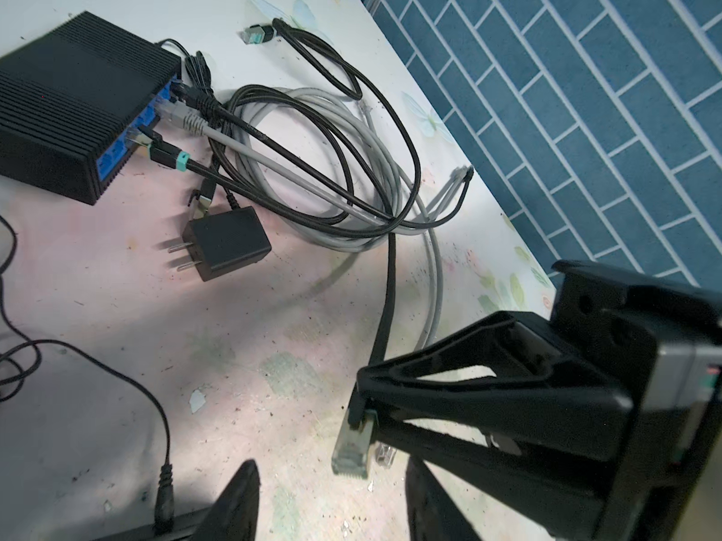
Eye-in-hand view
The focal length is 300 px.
The camera is separated from the teal boot @ <351, 445> by 0.113 metres.
The actual distance between the spot at <383, 43> and the spot at <495, 57> is close to 0.183 metres.
The depth of the shorter black ribbed switch @ <44, 103> is 0.153 metres.
The range from the camera to the spot at <95, 195> is 0.158 metres.
The z-distance from the camera to the spot at <670, 73> is 0.449 metres.
Measured point to point, the shorter black ribbed switch @ <44, 103> and the teal boot @ <351, 445> are 0.227 metres apart.
From the viewpoint of this photo, the spot at <187, 34> is 0.300 metres away.
The distance between the lens and the spot at <332, 413> is 0.222 metres.
